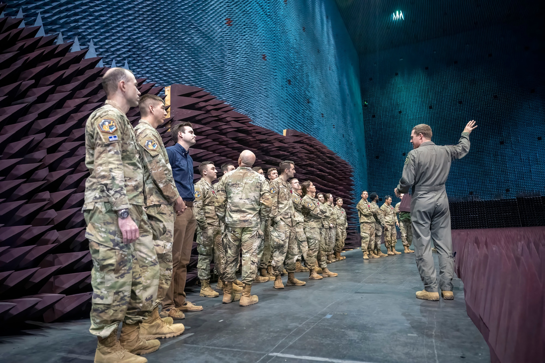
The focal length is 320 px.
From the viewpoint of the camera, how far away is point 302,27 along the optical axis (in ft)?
31.1

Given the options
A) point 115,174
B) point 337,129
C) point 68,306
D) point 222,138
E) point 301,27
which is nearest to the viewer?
point 115,174

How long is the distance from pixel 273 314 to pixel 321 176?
6.34 metres

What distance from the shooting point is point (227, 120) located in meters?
4.90

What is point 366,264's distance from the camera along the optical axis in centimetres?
543

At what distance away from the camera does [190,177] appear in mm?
2578

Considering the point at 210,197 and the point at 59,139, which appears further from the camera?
the point at 210,197

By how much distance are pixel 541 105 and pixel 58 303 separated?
15.7 m

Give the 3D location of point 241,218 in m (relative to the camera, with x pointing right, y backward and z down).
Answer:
(-0.28, -2.82, 0.32)

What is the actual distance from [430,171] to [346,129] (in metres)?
10.0

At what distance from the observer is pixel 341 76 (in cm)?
1230

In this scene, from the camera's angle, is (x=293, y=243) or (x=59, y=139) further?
(x=293, y=243)

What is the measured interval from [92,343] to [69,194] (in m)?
1.31

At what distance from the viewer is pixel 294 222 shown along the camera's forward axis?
3736mm

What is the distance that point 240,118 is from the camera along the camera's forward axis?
5.18 meters

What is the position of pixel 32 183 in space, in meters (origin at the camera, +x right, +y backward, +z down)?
(-1.81, -2.40, 0.02)

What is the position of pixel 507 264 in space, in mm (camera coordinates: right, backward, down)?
(871, -1182, 305)

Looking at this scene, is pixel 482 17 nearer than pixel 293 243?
No

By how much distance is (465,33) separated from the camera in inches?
529

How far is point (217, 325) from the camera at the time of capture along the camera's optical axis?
2.07 meters

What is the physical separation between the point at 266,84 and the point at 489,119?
10.3 meters

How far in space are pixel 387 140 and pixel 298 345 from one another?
45.7 feet

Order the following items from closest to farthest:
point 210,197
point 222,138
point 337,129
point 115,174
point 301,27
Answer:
point 115,174 < point 210,197 < point 222,138 < point 301,27 < point 337,129
